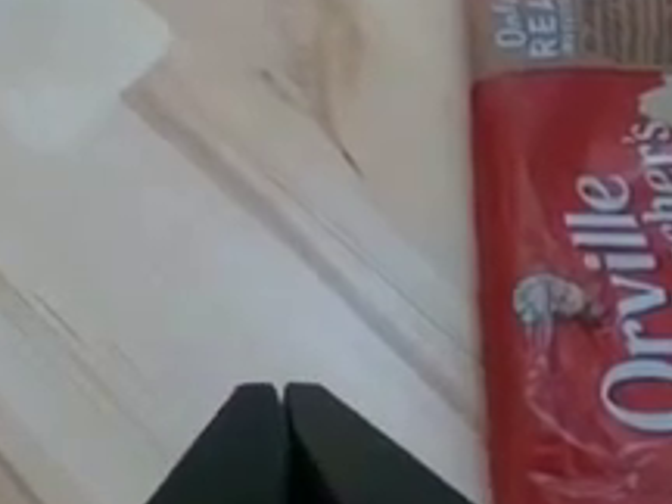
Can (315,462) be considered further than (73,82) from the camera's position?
No

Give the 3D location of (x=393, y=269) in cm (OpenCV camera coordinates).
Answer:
(1.1, 0.4, 22.3)

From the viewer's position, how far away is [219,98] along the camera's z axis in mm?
235

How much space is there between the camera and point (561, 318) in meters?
0.20

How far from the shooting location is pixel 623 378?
199 mm

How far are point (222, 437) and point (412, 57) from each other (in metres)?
0.16

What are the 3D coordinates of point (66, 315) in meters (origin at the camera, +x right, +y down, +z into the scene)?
(-0.061, 0.014, 0.220)

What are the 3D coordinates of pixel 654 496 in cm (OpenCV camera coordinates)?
(5.6, 4.4, 19.3)

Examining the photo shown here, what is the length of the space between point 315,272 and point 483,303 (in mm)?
36

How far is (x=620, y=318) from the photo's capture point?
0.20 metres

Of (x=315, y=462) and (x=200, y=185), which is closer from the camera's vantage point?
(x=315, y=462)

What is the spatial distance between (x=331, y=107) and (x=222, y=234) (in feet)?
0.13

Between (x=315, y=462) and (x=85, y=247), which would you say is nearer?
(x=315, y=462)

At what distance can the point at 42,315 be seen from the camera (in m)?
0.22

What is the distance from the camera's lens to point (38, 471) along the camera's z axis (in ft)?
0.69

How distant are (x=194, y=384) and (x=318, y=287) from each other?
0.112ft

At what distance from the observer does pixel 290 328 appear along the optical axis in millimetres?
219

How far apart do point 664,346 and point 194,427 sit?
9.4 cm

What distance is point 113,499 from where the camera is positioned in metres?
0.21

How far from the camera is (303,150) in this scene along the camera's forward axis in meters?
0.23

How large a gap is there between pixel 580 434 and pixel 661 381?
0.02 meters
